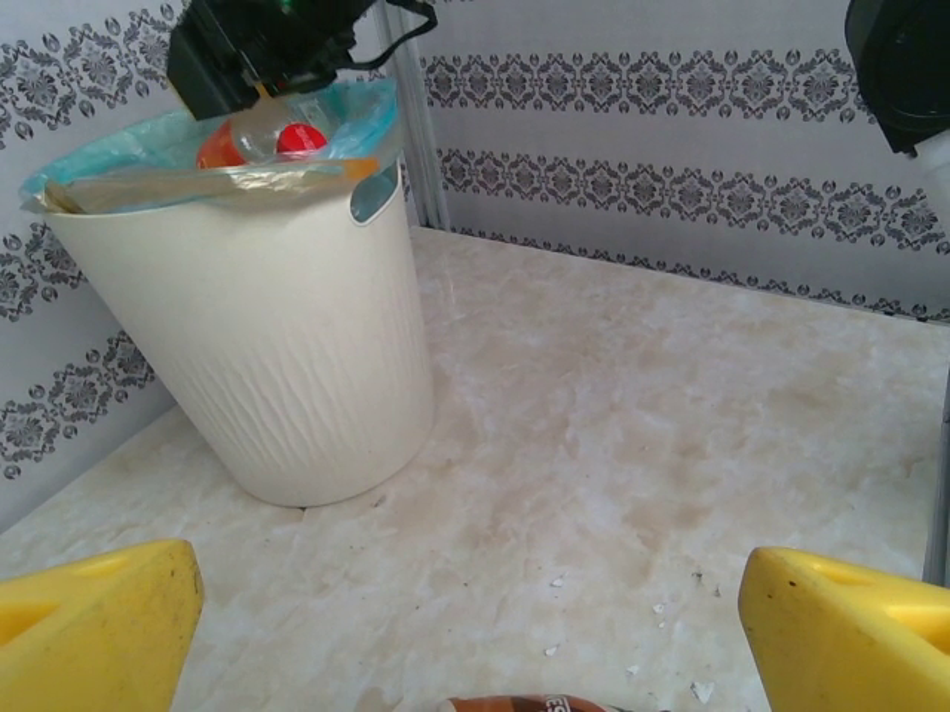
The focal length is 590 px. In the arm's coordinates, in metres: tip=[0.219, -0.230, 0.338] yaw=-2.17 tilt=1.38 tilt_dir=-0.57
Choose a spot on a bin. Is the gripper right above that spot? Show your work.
Bin: at (272, 312)
Spot straight below the gripper: below the image
Error right in the image: about -0.147 m
Error up in the image: about 0.272 m
Image right, in the arm's axes = (cos(yaw), sin(yaw)) = (cos(-2.17), sin(-2.17)) = (-0.564, -0.826)
Image up, in the arm's axes = (-sin(yaw), cos(yaw)) = (0.826, -0.564)
Move = error right * image right + error up * image up = -0.147 * (-0.564, -0.826) + 0.272 * (0.826, -0.564) = (0.308, -0.032) m
Target = tip + move = (0.219, -0.230) + (0.308, -0.032) = (0.527, -0.262) m
Distance to move = sqrt(0.308^2 + (-0.032)^2) = 0.310 m
Lined up (within 0.02 m)? 0.310 >= 0.02, so no
